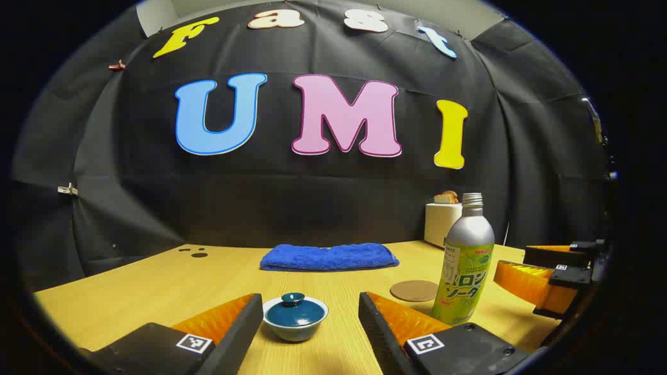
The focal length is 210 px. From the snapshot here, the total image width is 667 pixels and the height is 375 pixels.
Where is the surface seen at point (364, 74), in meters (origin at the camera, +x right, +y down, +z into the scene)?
(0.125, -0.476, 0.646)

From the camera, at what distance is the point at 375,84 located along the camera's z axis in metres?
0.647

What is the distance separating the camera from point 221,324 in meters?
0.078

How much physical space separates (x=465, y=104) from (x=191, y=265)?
4.042 feet

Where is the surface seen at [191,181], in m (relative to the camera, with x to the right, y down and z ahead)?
(-0.474, -0.035, 0.567)

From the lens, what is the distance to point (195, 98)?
20.66 inches

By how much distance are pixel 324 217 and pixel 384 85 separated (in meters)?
0.583

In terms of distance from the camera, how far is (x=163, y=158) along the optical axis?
1.718 ft

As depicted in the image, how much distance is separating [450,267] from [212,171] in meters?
0.677

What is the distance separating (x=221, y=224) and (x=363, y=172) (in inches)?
20.48

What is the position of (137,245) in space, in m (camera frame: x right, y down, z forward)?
(-0.745, 0.233, 0.478)

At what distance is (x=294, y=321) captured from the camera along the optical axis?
0.161m

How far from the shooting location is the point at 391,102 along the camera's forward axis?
65.4cm

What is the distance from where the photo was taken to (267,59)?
1.922 feet

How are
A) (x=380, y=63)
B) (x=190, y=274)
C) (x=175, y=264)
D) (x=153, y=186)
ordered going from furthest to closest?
(x=380, y=63) → (x=153, y=186) → (x=175, y=264) → (x=190, y=274)

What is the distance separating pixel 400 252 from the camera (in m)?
0.598

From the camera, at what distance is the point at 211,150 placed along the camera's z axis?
560 millimetres

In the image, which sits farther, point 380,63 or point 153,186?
point 380,63

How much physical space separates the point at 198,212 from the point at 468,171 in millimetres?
1051

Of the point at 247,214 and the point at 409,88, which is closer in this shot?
the point at 247,214

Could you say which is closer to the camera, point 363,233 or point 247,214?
point 247,214

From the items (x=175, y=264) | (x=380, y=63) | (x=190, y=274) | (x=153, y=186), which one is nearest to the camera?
(x=190, y=274)

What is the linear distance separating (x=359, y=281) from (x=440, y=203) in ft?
1.548
